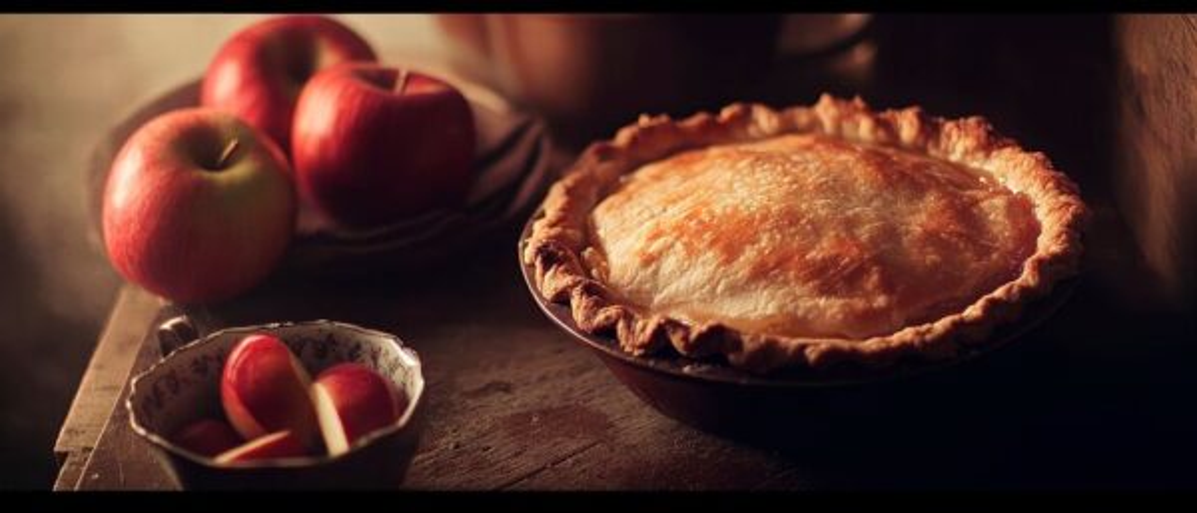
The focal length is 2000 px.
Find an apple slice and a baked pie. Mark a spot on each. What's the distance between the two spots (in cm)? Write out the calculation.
Apple slice: at (268, 390), depth ≈ 77.2 cm
Baked pie: at (802, 236), depth ≈ 80.5 cm
Gap in the image plane ≈ 21.8 cm
Depth gap = 80.5 - 77.2 = 3.3 cm
Distance = √(gap in the image plane² + depth gap²) = √(21.8² + 3.3²) = 22.0 cm
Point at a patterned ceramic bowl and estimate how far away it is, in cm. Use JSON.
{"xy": [318, 350], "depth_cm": 80.9}
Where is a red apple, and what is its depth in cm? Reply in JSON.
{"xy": [198, 206], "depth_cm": 89.5}
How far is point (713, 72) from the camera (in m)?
1.011
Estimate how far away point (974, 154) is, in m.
0.876
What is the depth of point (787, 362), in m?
0.745
